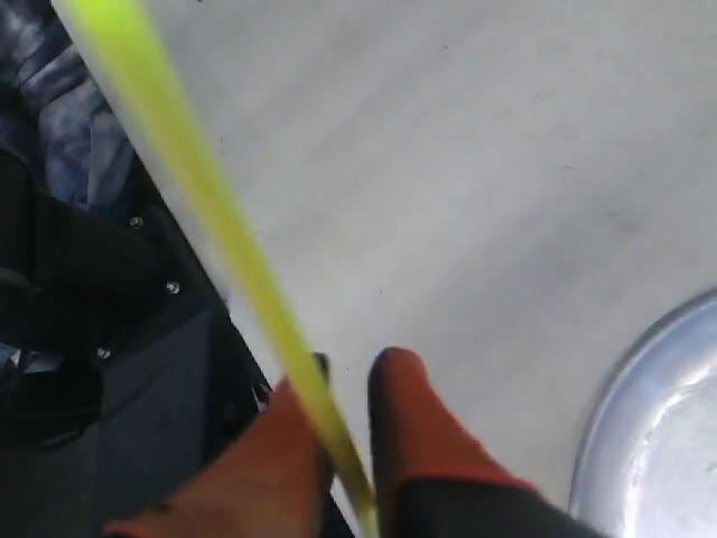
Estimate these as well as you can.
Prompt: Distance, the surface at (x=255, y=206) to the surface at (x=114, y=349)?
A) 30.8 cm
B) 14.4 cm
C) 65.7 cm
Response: B

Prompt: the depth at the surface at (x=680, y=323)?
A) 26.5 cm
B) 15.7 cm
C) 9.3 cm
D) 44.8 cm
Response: A

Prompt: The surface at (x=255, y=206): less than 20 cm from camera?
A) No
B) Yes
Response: A

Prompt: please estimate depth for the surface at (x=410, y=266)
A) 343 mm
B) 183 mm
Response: A

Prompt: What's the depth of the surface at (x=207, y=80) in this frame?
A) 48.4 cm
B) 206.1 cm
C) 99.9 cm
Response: A

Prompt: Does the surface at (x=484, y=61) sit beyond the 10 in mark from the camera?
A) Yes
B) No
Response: A

